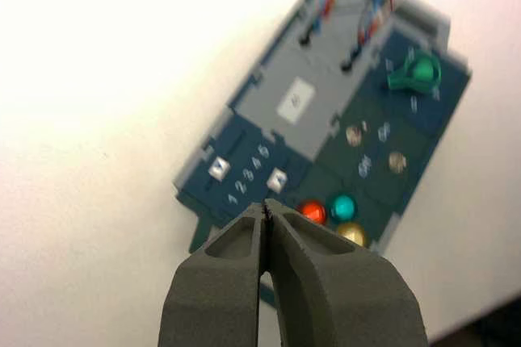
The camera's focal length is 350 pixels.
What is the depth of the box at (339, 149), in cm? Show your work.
True size: about 22.1 cm
Edge pixels: (243, 82), (410, 199)
Size in pixels = sqrt((410 - 243)^2 + (199 - 82)^2) = 204 px
Distance = focal length * true size / size in pixels = 350 * 22.1 / 204 = 37.9 cm
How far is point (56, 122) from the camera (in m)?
0.45
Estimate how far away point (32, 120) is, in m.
0.45
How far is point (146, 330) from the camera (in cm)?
40.1
